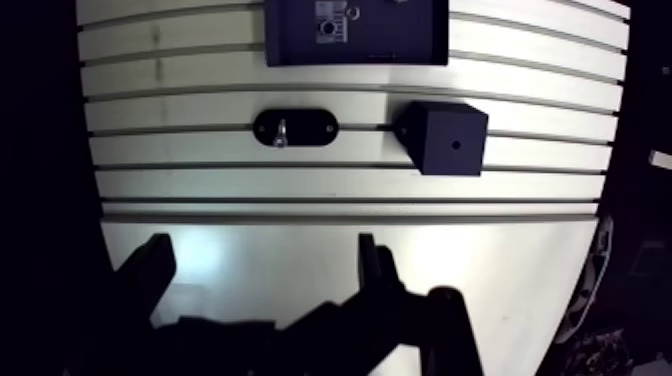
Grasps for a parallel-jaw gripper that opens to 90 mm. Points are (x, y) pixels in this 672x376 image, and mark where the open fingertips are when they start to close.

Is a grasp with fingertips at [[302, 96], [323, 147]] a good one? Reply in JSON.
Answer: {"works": false, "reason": "misses"}

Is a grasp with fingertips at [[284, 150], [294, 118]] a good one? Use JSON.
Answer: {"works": true}

